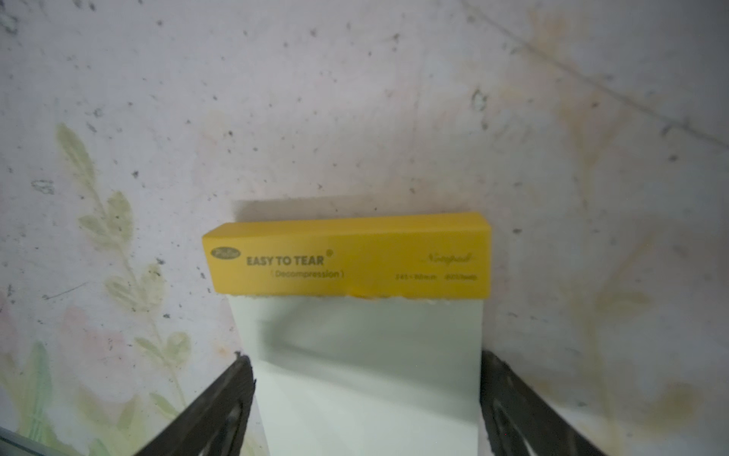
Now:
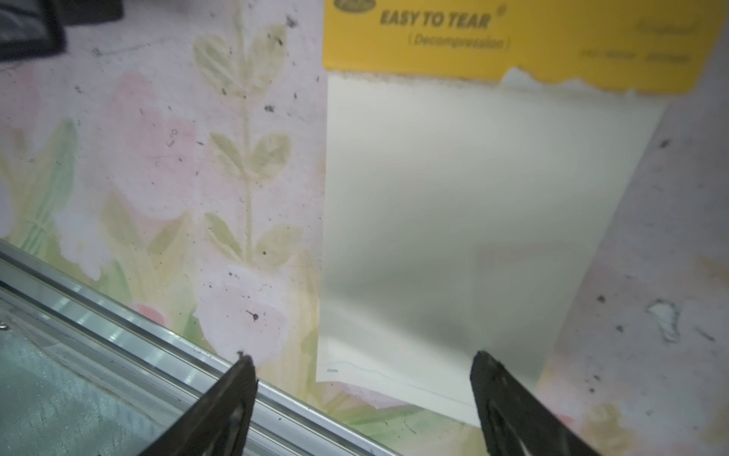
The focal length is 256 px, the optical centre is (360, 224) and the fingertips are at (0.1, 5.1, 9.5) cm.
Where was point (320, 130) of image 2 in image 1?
[205, 325]
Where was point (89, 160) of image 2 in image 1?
[59, 368]
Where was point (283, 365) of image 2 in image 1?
out of view
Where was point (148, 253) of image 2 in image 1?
[118, 429]
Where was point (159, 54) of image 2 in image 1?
[85, 292]
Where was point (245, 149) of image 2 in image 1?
[160, 345]
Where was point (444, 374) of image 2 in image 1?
out of view
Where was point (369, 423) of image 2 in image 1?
out of view
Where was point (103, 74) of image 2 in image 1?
[53, 310]
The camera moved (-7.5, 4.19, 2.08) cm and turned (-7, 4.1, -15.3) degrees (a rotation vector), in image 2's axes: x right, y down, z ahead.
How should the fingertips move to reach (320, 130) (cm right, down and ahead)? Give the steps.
Match in image 1: (205, 325)
Lens distortion: small
With the camera's turn undone = (205, 325) rotated by (7, -4.1, 15.3) degrees = (166, 248)
Disparity in x = 166 - 320 = -154 px
Pixels from centre = 166 - 360 = -194 px
Depth = (focal length * move right - pixels from centre * move ahead) / disparity = (256 * (-7.5) - (-194) * 2.08) / (-154) = (-1920 - (-403.52)) / (-154) = -1516.48 / (-154) = 9.8 cm
Right of the camera: about -1.5 cm
Down from the camera: about -3.4 cm
Offset = (right, down, depth) - fingertips = (-1.5, -3.4, 9.8) - (0.1, 5.1, 9.5) = (-1.6, -8.5, 0.3) cm
If I closed now, would that point be between the fingertips? no
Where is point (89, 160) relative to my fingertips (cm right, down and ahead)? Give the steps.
Match in image 1: (59, 368)
Lens distortion: small, but non-square pixels can throw off triangulation
Depth by eye: about 13.4 cm
Right of the camera: about -14.3 cm
Down from the camera: about -3.1 cm
Offset = (right, down, depth) - fingertips = (-14.3, -3.1, 13.4) - (0.1, 5.1, 9.5) = (-14.4, -8.2, 3.9) cm
If I closed now, would that point be between the fingertips? no
